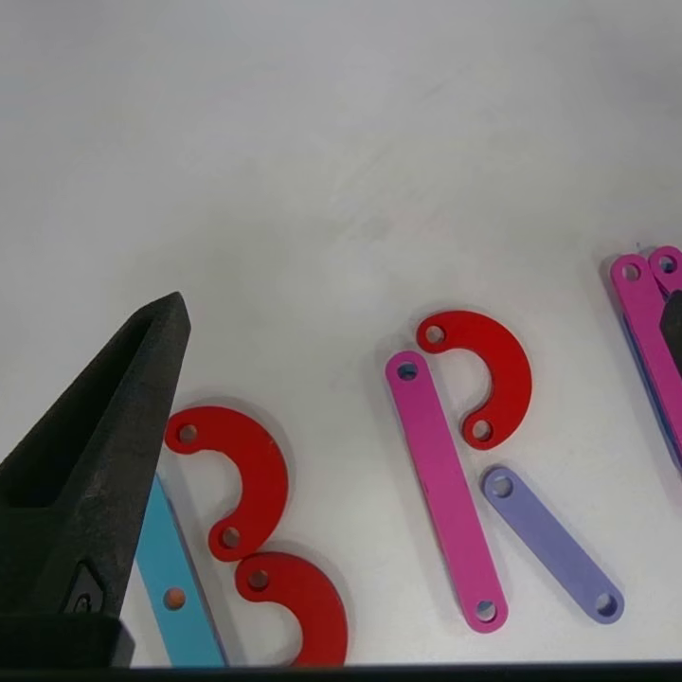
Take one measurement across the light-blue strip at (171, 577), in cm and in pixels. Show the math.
Physical size ≈ 2.1 cm
Edges: (146, 587), (193, 570)
Size in the image = sqrt((193 - 146)^2 + (587 - 570)^2) = 50 px
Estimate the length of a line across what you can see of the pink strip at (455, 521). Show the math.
Physical size ≈ 13.1 cm
Edges: (400, 352), (491, 631)
Size in the image = sqrt((491 - 400)^2 + (631 - 352)^2) = 293 px
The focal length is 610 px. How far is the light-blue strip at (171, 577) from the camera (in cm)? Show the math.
Distance from the camera = focal length * physical size / size in the image = 610 * 2.1 / 50 = 25.6 cm
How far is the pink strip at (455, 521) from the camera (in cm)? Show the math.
Distance from the camera = focal length * physical size / size in the image = 610 * 13.1 / 293 = 27.3 cm
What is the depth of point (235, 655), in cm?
26.9
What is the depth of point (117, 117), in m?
0.31
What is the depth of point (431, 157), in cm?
31.8
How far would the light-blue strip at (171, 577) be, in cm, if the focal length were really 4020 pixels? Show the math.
Distance from the camera = focal length * physical size / size in the image = 4020 * 2.1 / 50 = 168.8 cm
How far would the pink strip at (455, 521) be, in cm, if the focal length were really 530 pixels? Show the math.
Distance from the camera = focal length * physical size / size in the image = 530 * 13.1 / 293 = 23.7 cm
